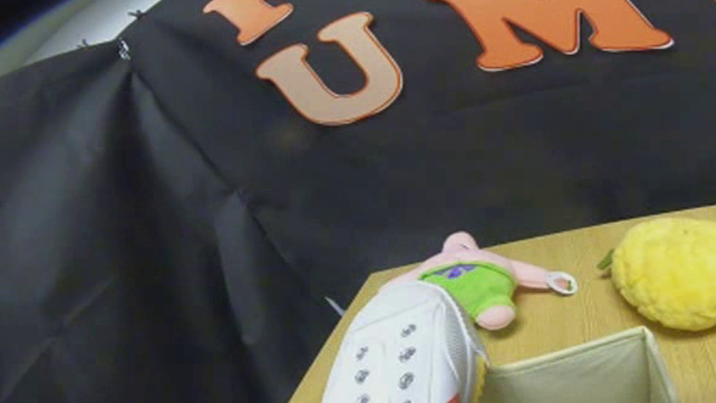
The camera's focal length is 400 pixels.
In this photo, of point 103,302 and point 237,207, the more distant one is point 237,207.
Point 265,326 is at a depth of 40 inches.
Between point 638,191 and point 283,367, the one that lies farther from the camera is point 283,367.
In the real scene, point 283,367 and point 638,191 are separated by 40 inches, point to point.
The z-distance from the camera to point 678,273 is 11 inches.
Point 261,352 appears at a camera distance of 40 inches.
